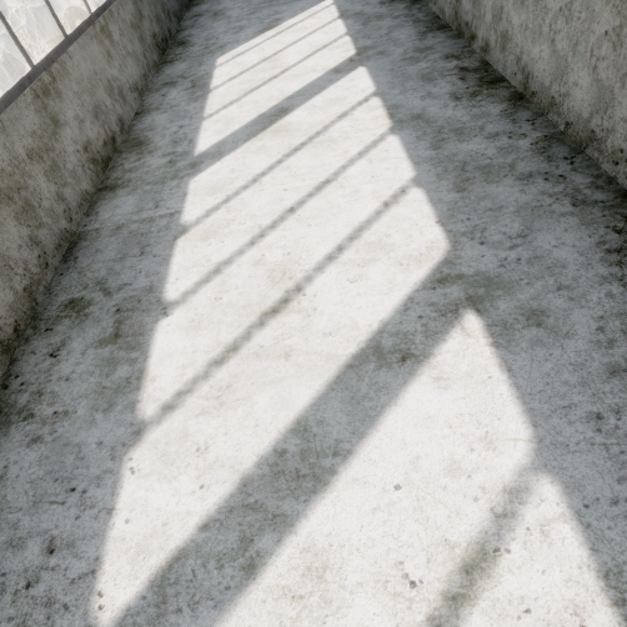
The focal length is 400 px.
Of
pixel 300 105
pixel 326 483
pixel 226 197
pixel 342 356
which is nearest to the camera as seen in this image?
pixel 326 483

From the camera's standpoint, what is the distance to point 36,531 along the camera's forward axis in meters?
1.53

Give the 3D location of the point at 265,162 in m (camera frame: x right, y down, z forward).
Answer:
(-0.37, -1.15, 3.05)

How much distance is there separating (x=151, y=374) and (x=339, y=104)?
2810 millimetres

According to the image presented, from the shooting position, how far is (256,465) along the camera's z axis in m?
1.55

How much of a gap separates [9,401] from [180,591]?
1.35 m

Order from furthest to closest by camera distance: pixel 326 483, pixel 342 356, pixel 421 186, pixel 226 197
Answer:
pixel 226 197 > pixel 421 186 > pixel 342 356 > pixel 326 483

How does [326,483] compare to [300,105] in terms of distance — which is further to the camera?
[300,105]

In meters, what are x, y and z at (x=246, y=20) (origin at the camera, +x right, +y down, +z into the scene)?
(-0.99, -4.31, 5.84)

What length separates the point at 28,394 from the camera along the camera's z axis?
198cm

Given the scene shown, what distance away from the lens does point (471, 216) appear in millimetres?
2254

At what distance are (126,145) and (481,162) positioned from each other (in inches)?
123

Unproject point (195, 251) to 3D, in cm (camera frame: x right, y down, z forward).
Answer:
(-74, -39, 249)

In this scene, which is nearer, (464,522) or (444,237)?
(464,522)

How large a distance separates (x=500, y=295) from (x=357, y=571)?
130 centimetres

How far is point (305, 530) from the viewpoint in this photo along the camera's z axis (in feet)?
4.53

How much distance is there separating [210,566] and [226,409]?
585mm

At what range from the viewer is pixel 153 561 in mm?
1397

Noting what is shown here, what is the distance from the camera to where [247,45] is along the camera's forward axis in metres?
5.04

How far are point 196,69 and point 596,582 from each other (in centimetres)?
568

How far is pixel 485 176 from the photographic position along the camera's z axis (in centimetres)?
246

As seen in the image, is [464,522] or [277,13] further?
[277,13]

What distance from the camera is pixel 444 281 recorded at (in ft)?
6.52
